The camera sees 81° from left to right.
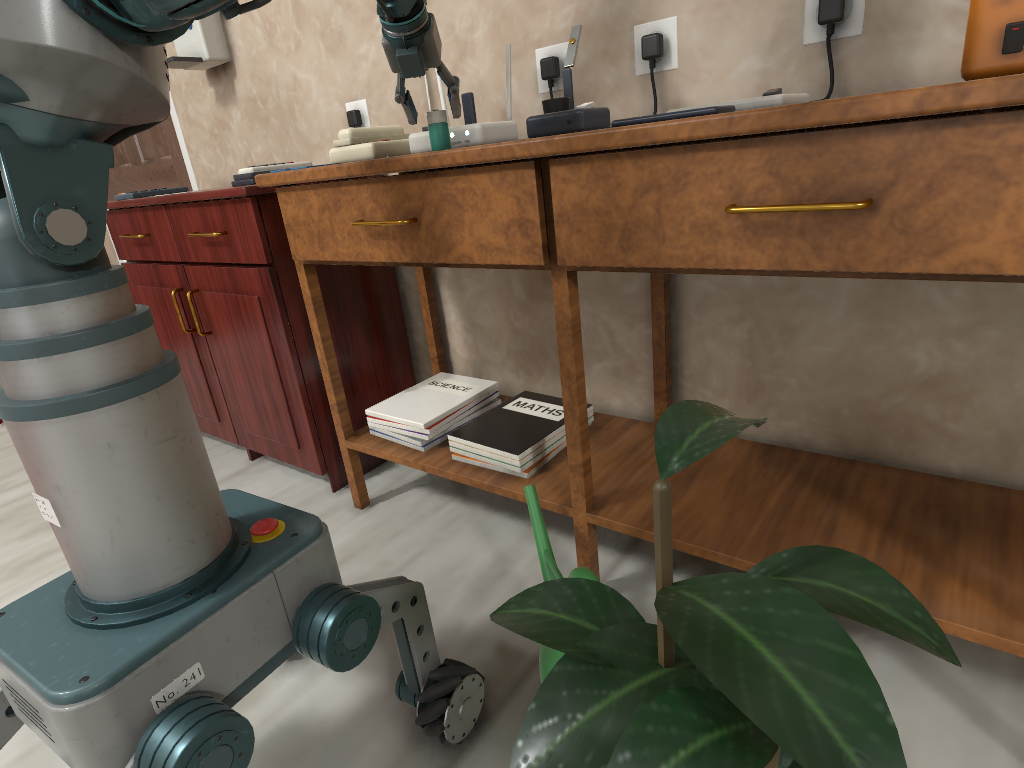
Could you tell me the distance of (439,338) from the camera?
1.675 m

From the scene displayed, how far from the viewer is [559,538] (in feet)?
4.368

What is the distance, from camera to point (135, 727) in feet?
1.904

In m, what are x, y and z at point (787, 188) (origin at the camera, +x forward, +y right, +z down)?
(0.670, 0.307, -0.218)

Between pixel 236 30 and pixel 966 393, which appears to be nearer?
pixel 966 393

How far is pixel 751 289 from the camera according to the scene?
113.9 cm

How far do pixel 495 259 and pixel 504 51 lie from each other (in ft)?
1.951

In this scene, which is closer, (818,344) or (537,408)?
(818,344)

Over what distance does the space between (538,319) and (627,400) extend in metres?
0.292

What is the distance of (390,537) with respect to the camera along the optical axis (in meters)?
1.409

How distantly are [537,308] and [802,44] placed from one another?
73.6cm

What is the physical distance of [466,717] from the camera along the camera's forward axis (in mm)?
887

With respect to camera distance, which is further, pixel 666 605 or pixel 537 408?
pixel 537 408

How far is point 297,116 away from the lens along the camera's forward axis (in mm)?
1734

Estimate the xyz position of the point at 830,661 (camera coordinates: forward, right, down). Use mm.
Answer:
(258, 136, 119)

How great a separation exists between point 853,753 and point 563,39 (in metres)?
1.258

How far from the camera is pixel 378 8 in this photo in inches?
30.20

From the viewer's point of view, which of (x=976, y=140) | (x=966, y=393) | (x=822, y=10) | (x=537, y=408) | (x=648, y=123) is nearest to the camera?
(x=976, y=140)

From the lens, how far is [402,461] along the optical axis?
1346 millimetres

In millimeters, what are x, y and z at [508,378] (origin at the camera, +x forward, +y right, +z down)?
(1603, -9, -15)

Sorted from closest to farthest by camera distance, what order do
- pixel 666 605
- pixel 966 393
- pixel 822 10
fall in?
pixel 666 605, pixel 822 10, pixel 966 393

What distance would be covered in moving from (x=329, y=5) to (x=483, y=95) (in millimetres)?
532

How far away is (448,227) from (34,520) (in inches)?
60.95
